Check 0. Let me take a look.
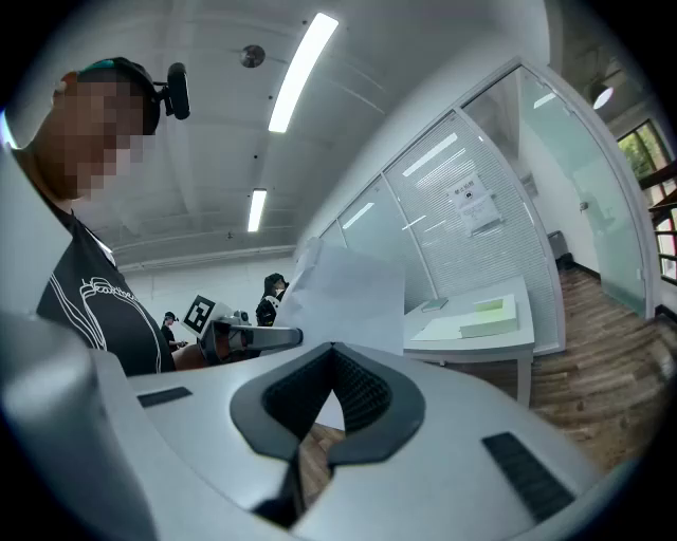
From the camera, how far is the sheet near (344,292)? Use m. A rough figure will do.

Close to 0.3 metres.

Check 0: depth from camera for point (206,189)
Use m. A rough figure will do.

Looks like 2.6 metres.

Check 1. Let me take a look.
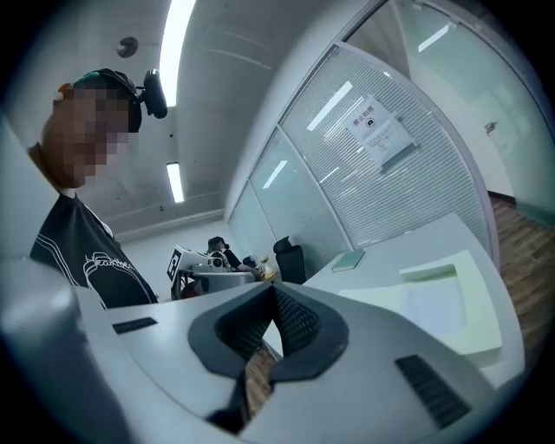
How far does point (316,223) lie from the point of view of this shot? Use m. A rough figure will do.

Roughly 1.4 metres from the viewpoint.

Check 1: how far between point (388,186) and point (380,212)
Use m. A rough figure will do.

approx 0.2 metres

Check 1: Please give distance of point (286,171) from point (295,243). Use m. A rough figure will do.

~1.0 metres

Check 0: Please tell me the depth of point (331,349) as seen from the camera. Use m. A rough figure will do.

Roughly 0.1 metres.

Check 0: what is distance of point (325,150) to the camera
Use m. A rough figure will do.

Roughly 2.7 metres.

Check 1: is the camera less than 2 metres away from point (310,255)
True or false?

true

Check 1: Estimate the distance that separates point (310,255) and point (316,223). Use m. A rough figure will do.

~0.5 metres

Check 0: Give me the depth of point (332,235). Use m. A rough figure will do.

Its depth is about 3.0 metres.

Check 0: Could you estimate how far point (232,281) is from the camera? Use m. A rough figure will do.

About 3.6 metres from the camera.

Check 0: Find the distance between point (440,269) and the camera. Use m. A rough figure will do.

About 1.5 metres.

